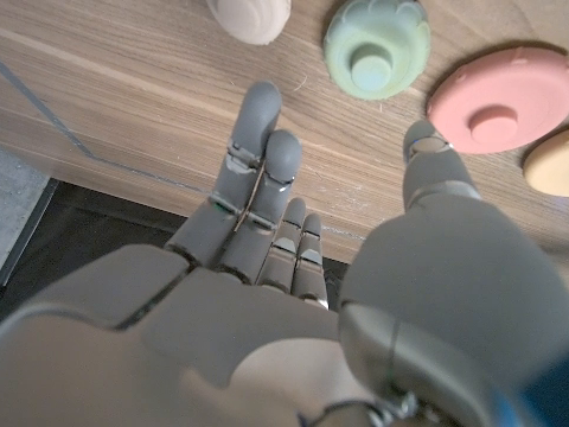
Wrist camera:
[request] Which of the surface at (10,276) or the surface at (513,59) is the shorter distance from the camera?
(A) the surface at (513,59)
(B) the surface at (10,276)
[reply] (A) the surface at (513,59)
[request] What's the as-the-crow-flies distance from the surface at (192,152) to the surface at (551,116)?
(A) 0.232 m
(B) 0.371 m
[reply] (B) 0.371 m
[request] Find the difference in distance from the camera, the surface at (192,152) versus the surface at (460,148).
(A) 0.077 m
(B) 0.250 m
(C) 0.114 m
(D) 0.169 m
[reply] (D) 0.169 m
